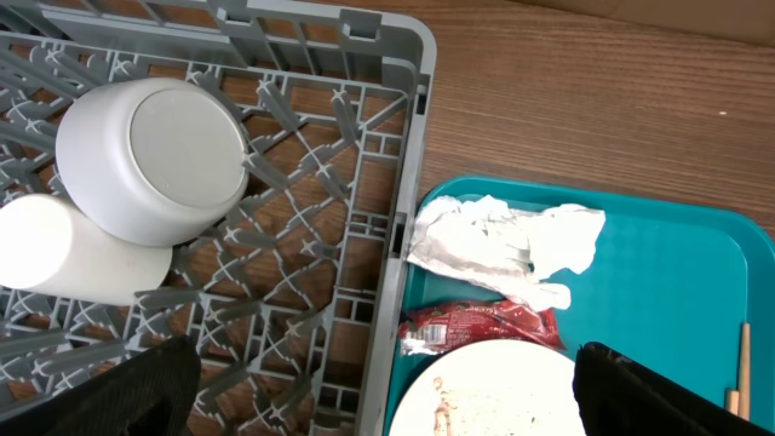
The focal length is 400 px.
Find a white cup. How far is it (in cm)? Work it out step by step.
Location: (149, 135)
Edges: (146, 79), (157, 244)
Span in pixels = √((157 − 146)² + (244 − 79)²) = 165 px
True span ≈ 10.7 cm
Distance = focal length × true span / span in pixels = 400 × 10.7 / 165 = 25.9 cm
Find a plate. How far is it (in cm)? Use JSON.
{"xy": [497, 388], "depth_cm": 31.6}
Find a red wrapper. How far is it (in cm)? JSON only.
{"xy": [448, 326], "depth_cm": 31.7}
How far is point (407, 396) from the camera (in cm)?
30.9
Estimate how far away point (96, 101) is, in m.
0.235
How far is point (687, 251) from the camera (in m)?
0.339
